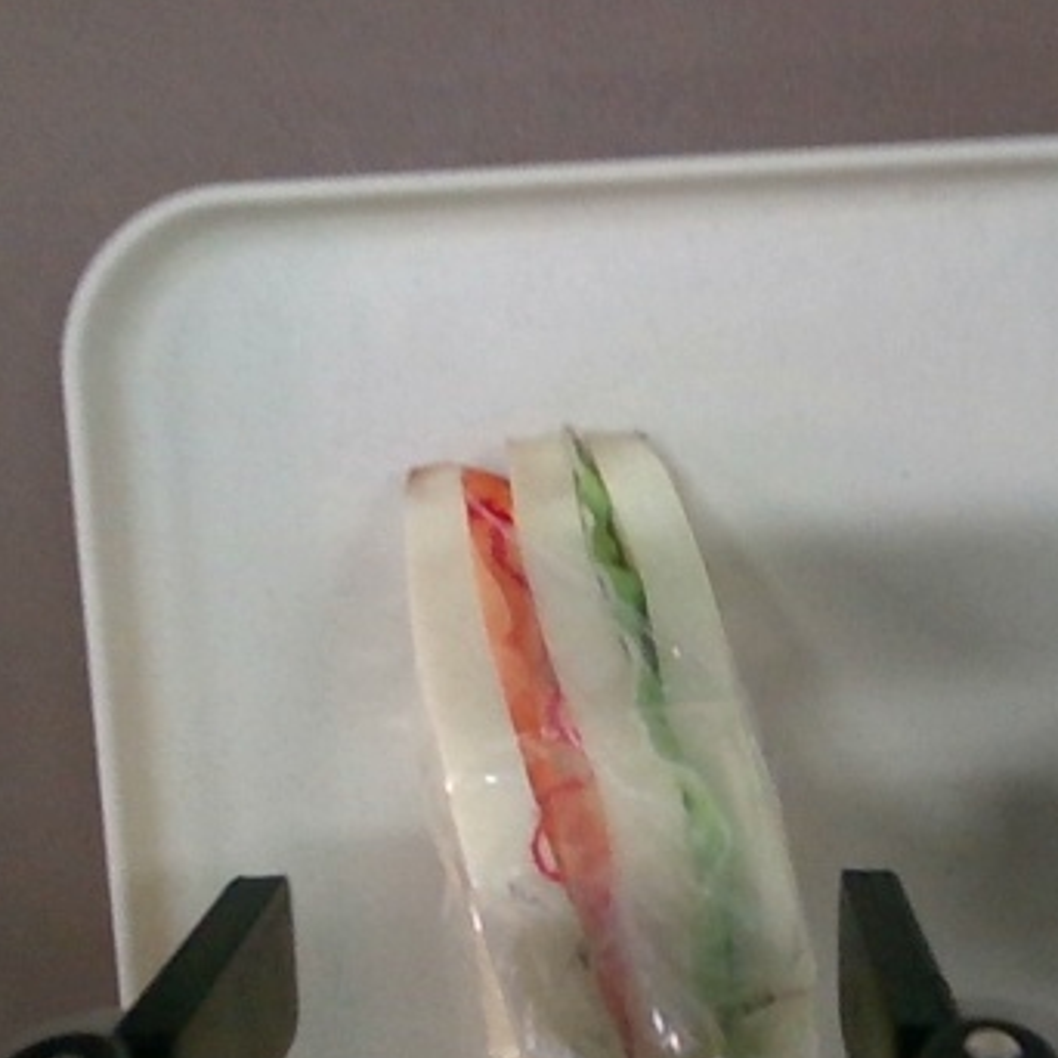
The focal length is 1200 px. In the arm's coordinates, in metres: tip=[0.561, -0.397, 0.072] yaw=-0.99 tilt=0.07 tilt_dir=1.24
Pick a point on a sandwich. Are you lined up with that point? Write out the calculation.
Sandwich: pixel (610, 796)
Where the gripper would land: (561, 832)
Gap right in the image: about 0.007 m
Gap up in the image: about 0.004 m
Image right, in the arm's axes = (cos(yaw), sin(yaw)) = (cos(-0.99), sin(-0.99)) = (0.549, -0.836)
Image up, in the arm's axes = (-sin(yaw), cos(yaw)) = (0.836, 0.549)
Move = gap right * image right + gap up * image up = 0.007 * (0.549, -0.836) + 0.004 * (0.836, 0.549) = (0.007, -0.004) m
Target = tip + move = (0.561, -0.397) + (0.007, -0.004) = (0.568, -0.401) m
Distance to move = sqrt(0.007^2 + (-0.004)^2) = 0.008 m
Lined up (within 0.02 m)? 0.008 < 0.02, so yes
